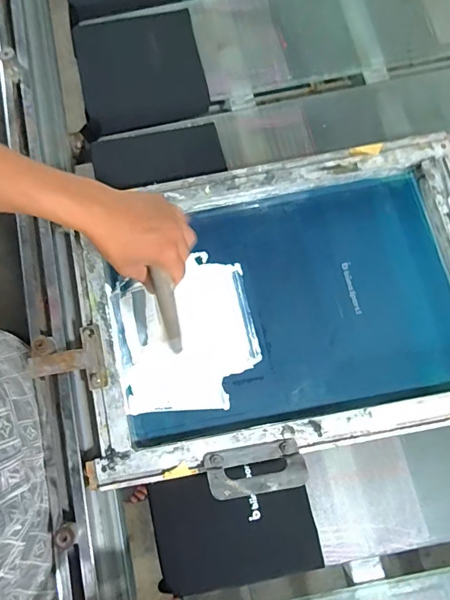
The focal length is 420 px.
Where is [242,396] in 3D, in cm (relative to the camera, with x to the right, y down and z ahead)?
(2.1, 13.2, 56.7)

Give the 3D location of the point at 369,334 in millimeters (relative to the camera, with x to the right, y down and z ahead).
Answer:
(192, 50, 604)

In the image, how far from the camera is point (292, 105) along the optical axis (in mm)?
707

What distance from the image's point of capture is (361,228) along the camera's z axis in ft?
2.14

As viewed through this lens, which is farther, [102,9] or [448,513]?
[102,9]

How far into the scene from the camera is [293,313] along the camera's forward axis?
23.91 inches

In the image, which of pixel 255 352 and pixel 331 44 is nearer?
pixel 255 352

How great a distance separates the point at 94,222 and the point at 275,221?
0.32 metres

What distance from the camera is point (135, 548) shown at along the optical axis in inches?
46.66

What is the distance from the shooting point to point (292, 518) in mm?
526

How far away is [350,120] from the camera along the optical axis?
0.71 metres

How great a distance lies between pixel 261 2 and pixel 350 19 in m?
0.15

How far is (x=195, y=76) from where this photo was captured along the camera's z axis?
0.70 metres

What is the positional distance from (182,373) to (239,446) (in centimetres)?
12.2

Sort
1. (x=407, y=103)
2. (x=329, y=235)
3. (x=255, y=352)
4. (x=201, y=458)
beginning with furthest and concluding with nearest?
(x=407, y=103), (x=329, y=235), (x=255, y=352), (x=201, y=458)

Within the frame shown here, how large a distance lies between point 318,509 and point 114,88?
699 mm

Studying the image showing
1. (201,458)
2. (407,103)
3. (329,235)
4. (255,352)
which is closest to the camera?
(201,458)

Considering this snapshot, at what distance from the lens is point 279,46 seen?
2.444ft

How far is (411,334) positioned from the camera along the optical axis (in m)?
0.61

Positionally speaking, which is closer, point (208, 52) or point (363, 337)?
point (363, 337)

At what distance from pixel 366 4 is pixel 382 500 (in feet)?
2.56

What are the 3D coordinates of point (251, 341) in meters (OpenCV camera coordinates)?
(0.033, 0.059, 0.590)

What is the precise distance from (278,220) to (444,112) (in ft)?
1.08
